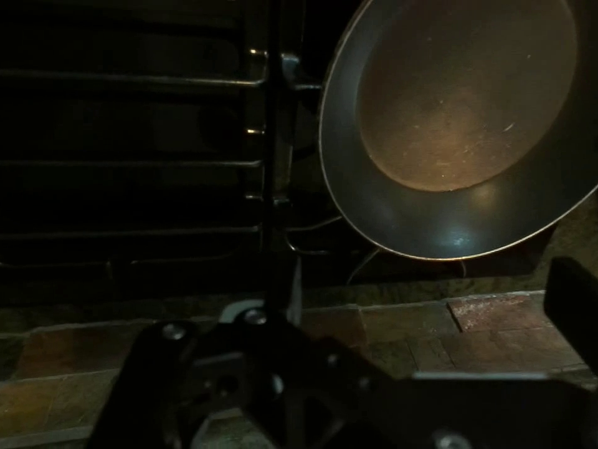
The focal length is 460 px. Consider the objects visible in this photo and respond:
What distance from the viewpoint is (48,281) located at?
0.364 metres

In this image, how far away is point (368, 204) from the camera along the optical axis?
11.26 inches

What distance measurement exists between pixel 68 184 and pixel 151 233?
0.059 m

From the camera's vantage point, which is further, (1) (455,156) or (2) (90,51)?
(1) (455,156)

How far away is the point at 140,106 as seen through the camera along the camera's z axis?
28.7 centimetres

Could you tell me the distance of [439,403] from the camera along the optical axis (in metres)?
0.079

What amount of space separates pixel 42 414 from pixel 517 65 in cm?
42.4

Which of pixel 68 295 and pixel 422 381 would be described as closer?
pixel 422 381

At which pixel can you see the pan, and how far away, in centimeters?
(469, 125), 28.4 centimeters

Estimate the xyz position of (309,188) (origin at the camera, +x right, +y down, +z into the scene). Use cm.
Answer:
(0.9, -2.7, 34.0)

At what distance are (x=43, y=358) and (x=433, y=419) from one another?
41.9 cm

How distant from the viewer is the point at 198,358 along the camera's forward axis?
10.7cm

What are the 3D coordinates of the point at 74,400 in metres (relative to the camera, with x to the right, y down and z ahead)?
(-0.180, 0.142, 0.383)

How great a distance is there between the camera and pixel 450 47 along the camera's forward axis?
25.1cm

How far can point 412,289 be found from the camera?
0.453 meters

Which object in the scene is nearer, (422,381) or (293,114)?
(422,381)

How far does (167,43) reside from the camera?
269 mm

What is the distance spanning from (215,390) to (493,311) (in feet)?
1.326
